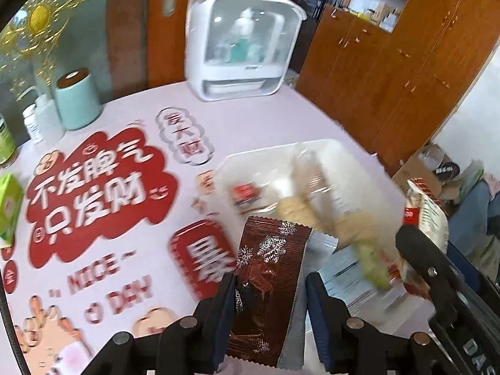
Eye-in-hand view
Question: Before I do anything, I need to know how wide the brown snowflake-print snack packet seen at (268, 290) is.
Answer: about 3.0 centimeters

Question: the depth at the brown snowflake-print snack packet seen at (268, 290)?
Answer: about 10.7 centimeters

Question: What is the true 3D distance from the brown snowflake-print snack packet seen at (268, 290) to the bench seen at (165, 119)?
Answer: about 50.2 centimeters

